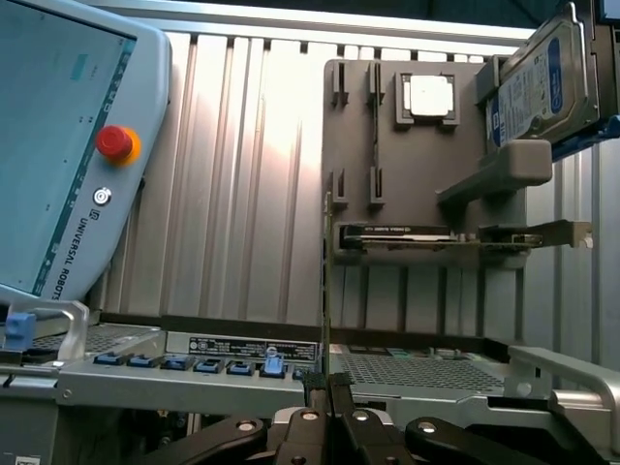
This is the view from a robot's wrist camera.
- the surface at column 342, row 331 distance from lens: 0.367 m.
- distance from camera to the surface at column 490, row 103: 0.379 m.
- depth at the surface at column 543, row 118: 0.297 m.
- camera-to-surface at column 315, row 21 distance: 0.413 m.
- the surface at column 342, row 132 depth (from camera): 0.394 m.
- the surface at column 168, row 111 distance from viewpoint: 0.400 m.
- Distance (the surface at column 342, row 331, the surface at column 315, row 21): 0.330 m.
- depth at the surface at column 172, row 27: 0.409 m.
